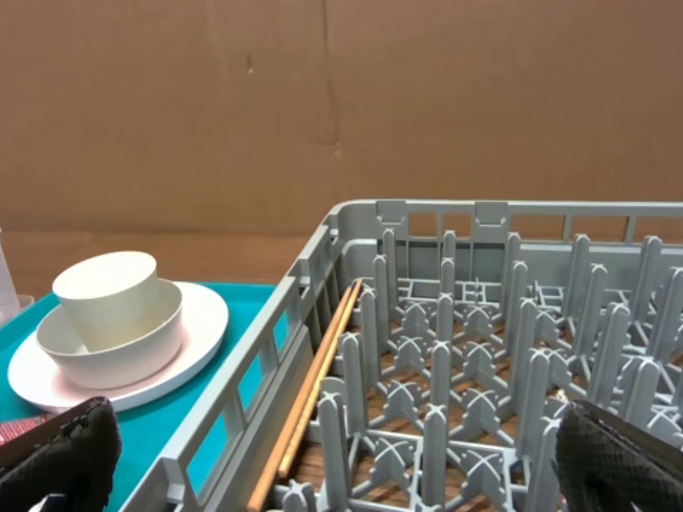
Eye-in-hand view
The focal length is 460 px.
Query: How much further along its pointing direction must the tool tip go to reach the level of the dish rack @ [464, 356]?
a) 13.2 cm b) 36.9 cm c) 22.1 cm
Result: c) 22.1 cm
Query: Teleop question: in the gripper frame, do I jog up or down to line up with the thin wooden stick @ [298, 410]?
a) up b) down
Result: b) down
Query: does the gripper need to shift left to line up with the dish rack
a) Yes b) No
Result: b) No
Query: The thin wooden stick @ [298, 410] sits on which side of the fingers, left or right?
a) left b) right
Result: a) left
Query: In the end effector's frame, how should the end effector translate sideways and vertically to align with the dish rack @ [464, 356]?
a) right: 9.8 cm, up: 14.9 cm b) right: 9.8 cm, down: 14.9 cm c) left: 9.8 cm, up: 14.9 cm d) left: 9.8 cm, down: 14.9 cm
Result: b) right: 9.8 cm, down: 14.9 cm
